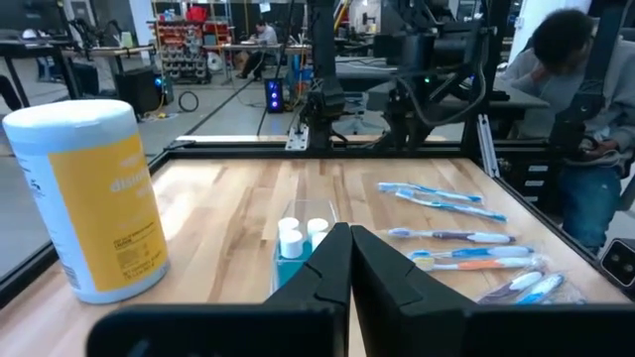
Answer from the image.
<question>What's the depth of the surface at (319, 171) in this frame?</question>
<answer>That's 28.2 inches.</answer>
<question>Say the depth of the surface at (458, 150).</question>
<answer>Looks like 30.9 inches.</answer>
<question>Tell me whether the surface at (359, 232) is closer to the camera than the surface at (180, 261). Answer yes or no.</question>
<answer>Yes.</answer>
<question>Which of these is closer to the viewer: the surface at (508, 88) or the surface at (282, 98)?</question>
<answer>The surface at (508, 88) is nearer the lens.</answer>
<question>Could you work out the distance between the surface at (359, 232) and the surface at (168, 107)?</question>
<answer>Around 183.1 inches, point to point.</answer>
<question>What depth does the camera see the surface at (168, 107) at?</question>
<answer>Somewhere near 164.5 inches.</answer>
